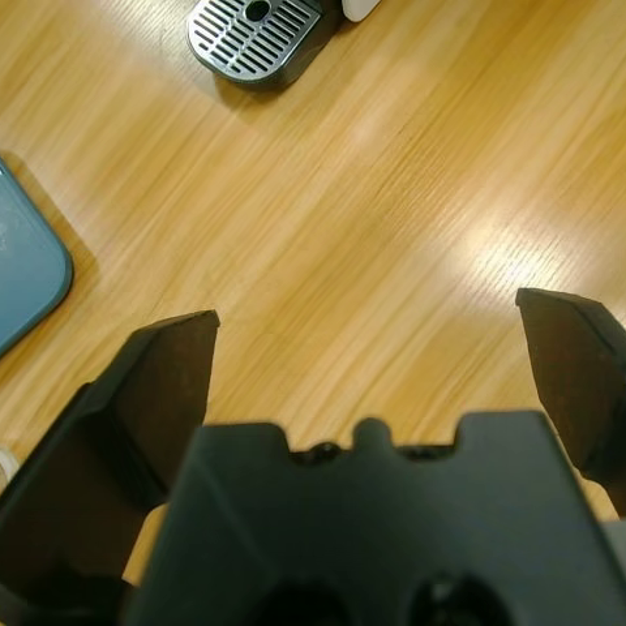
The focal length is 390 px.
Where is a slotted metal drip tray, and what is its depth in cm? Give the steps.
Pixel: (244, 39)
Opposite edges: (189, 41), (300, 41)
Size in pixels = 300 - 189 = 111 px
Physical size ≈ 8.1 cm
Distance = focal length × physical size / size in pixels = 390 × 8.1 / 111 = 28.5 cm
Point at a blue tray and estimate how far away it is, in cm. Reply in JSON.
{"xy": [5, 260], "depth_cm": 29.6}
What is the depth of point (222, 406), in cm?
28.3
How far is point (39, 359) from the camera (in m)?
0.292
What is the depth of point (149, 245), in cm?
29.3
